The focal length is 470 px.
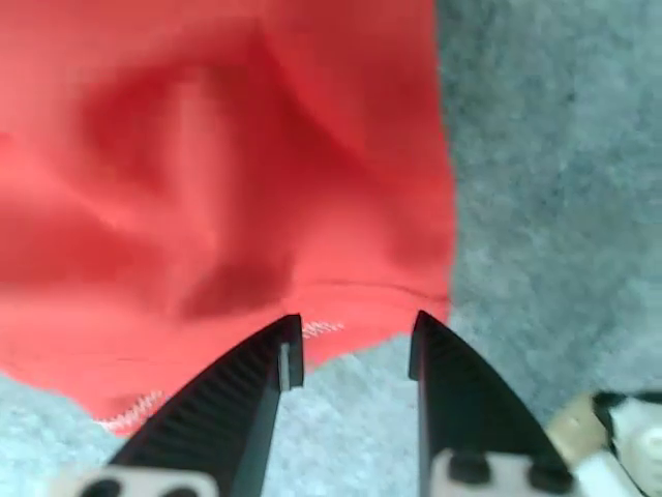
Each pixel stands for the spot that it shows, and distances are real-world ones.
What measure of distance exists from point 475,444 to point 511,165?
9.3 cm

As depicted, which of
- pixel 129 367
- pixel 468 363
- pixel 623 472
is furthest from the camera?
pixel 623 472

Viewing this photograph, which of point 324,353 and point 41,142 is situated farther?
point 324,353

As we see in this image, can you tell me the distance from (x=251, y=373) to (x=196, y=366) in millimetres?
63

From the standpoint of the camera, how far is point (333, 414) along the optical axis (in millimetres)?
181

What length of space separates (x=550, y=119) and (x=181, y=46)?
0.355 ft

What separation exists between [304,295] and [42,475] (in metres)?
0.145

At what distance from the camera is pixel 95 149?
134 mm

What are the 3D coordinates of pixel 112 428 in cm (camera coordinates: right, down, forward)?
(-8.3, 6.8, 17.8)

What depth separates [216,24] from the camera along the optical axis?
0.412 feet

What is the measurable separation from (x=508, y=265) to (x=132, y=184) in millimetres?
123

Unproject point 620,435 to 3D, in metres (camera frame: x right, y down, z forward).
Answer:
(0.112, 0.071, 0.179)

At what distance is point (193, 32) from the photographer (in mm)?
125

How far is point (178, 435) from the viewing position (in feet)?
0.287

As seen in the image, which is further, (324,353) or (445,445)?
(324,353)

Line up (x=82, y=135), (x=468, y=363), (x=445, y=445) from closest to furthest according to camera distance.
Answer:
(x=445, y=445)
(x=468, y=363)
(x=82, y=135)

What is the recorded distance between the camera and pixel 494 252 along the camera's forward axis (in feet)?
0.515

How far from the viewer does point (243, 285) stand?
14.9 cm

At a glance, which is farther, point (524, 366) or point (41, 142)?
point (524, 366)

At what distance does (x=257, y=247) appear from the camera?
0.145 m

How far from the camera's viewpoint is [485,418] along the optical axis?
9.0cm

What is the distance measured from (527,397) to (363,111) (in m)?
0.125

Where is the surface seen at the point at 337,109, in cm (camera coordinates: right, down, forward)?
(0.2, -4.0, 13.2)
